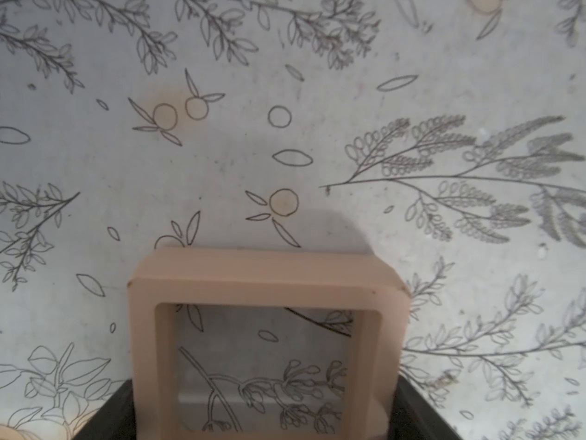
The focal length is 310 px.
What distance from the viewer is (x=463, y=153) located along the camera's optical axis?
96 mm

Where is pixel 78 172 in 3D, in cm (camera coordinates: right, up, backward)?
(-6.1, 1.3, -8.2)

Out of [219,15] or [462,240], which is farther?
[462,240]

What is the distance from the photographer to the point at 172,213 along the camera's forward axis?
0.088 metres

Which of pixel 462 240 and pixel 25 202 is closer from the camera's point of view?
pixel 25 202

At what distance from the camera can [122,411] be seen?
75mm

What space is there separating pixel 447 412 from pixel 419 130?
0.094m

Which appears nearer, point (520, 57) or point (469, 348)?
point (520, 57)

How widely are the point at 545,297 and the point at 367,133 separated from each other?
7.9 centimetres

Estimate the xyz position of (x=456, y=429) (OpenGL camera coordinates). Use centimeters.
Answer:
(5.8, -7.1, -12.1)

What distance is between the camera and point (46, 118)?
7.7 cm

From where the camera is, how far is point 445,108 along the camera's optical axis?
92 millimetres

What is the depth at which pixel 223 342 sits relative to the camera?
10.0 cm

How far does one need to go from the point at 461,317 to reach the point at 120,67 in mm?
125

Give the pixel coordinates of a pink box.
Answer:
[267,279]

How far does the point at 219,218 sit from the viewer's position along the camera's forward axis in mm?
91

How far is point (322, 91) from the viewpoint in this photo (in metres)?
0.086
